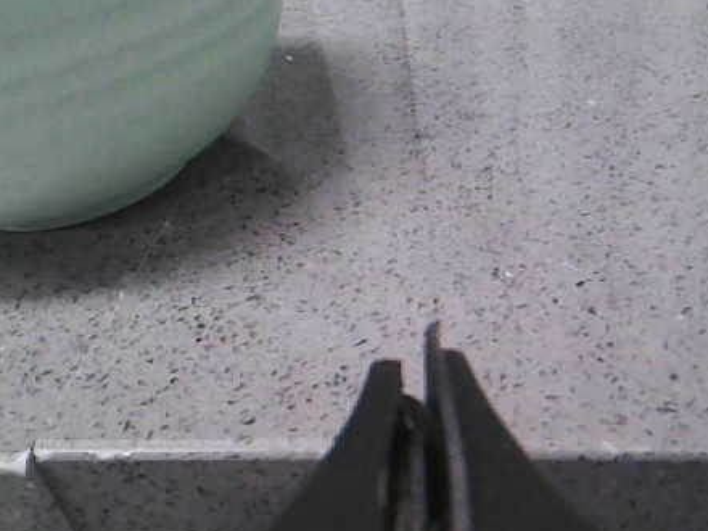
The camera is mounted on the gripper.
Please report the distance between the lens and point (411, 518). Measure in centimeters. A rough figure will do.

9 centimetres

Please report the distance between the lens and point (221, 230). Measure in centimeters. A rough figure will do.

27 centimetres

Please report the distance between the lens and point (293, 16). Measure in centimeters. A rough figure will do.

42 centimetres

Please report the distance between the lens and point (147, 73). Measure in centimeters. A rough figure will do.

22 centimetres

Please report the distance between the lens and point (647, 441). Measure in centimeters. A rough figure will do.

17 centimetres

